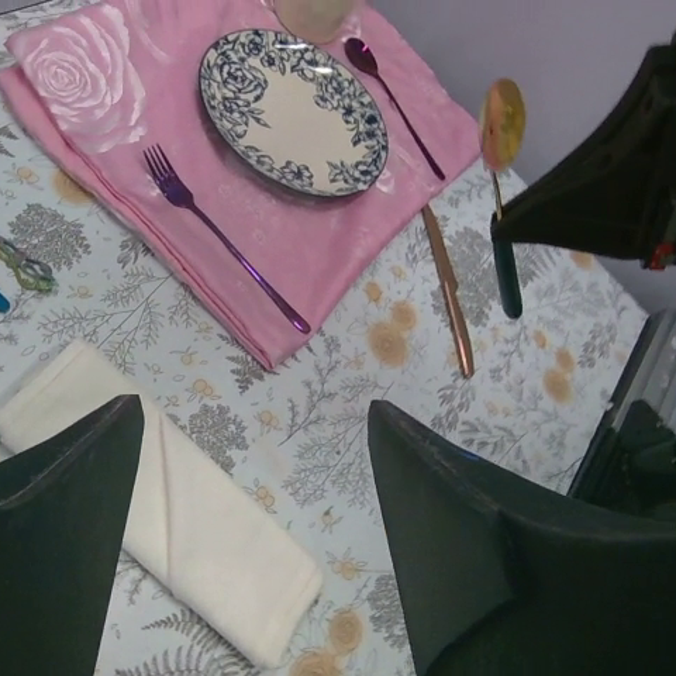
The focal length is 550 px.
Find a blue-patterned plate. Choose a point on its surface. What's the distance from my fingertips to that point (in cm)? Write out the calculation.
Where the fingertips would meet: at (252, 410), depth: about 14.9 cm
Blue-patterned plate: at (295, 90), depth: about 60.1 cm
Forward = object depth - fingertip depth = 60.1 - 14.9 = 45.2 cm
Right of the fingertips: about 4.2 cm
Down from the fingertips: about -29.3 cm
Distance = sqrt(forward^2 + right^2 + down^2) = sqrt(45.2^2 + 4.2^2 + (-29.3)^2) = 54.0 cm
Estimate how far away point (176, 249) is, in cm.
45.6
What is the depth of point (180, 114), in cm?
52.3
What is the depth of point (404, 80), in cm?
69.1
